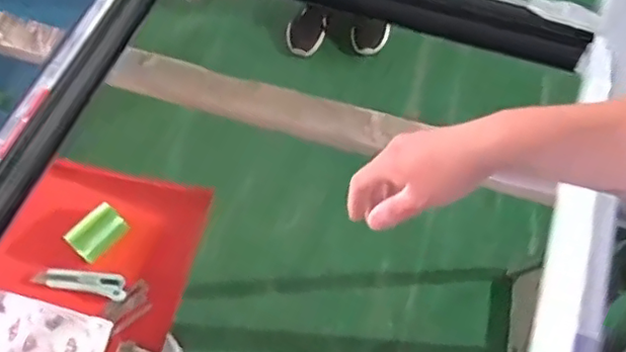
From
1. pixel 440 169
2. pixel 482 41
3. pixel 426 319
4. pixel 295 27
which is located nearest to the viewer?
pixel 440 169

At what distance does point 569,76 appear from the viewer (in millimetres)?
920

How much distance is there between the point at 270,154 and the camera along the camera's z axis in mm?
1719

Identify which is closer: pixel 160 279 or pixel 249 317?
pixel 160 279

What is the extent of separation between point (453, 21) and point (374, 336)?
96.5cm

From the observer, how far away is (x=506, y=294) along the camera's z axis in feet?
5.257

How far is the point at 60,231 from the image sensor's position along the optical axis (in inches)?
41.58

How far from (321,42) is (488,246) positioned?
0.882 m

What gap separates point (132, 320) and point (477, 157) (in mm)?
661

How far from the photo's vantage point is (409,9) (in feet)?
3.033

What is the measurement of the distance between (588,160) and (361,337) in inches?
48.64

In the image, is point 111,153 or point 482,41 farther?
point 111,153

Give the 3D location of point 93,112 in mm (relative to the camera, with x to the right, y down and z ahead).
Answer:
(-571, -165, 1574)

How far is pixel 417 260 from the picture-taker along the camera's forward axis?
6.143 feet

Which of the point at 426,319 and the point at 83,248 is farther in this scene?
the point at 426,319

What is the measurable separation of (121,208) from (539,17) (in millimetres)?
737

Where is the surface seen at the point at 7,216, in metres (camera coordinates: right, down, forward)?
(-0.395, 0.053, 0.783)

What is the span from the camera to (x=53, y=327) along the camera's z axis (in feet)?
2.774

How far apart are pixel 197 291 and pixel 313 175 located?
462 millimetres

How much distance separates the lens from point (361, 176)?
55.4cm

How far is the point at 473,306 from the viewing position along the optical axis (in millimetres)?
1607

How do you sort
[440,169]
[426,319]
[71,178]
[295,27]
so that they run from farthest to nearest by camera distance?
1. [295,27]
2. [426,319]
3. [71,178]
4. [440,169]

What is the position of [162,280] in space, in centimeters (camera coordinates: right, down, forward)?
(-24.1, 16.8, 96.7)
